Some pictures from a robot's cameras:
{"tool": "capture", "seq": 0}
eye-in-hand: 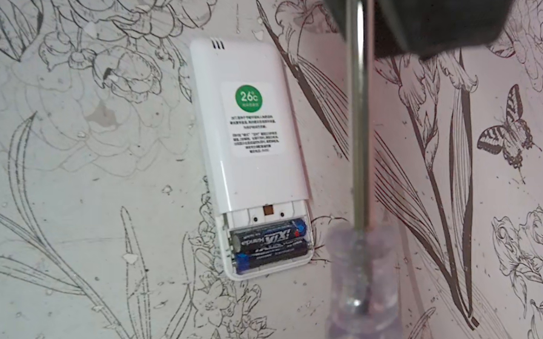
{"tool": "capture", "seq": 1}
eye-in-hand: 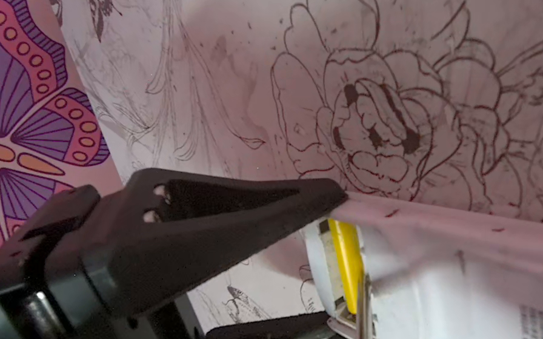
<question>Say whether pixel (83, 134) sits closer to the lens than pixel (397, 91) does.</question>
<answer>no</answer>
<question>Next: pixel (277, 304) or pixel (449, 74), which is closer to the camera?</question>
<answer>Should be pixel (449, 74).</answer>
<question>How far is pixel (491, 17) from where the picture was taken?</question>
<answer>Estimated at 4 inches.</answer>
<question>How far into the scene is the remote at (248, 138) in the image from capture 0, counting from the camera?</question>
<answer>9 inches, roughly.</answer>
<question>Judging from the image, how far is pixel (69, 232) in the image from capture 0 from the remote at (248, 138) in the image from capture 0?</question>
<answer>Roughly 4 inches.</answer>
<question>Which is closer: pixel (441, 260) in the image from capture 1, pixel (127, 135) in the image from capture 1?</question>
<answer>It's pixel (441, 260) in the image from capture 1.</answer>
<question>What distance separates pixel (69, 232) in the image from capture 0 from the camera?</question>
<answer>About 9 inches from the camera.</answer>
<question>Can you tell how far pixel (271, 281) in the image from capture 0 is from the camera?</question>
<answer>Its depth is about 10 inches.</answer>
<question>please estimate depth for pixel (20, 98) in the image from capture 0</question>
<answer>The depth is 9 inches.</answer>
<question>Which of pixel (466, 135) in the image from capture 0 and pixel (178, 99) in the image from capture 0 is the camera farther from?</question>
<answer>The more distant is pixel (466, 135) in the image from capture 0.</answer>
